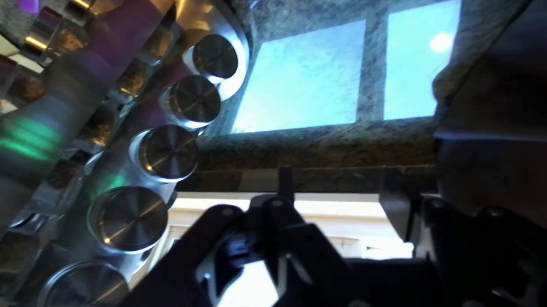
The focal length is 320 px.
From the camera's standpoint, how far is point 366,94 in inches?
16.26

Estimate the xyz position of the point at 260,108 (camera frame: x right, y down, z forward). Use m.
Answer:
(-0.020, -0.069, 0.489)

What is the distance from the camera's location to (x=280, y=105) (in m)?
0.47

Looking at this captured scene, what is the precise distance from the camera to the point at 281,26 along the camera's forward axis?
0.35 m

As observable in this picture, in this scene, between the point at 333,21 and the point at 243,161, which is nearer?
the point at 333,21

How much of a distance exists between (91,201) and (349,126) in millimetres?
345

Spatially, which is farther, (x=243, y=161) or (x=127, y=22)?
(x=243, y=161)

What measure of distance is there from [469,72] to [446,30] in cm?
6.1

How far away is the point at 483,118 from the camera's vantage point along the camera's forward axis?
332 millimetres

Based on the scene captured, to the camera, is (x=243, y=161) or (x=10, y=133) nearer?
(x=10, y=133)

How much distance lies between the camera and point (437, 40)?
328 millimetres

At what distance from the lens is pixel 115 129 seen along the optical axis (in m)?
0.28

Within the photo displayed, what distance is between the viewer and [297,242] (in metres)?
0.09

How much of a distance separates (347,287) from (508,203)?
333 mm

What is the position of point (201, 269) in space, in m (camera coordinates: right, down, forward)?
(-0.020, 0.033, 0.091)

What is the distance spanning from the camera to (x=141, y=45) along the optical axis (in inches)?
11.43

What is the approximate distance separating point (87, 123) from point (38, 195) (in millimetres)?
66

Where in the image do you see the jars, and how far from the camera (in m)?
(97, 127), 0.271 m
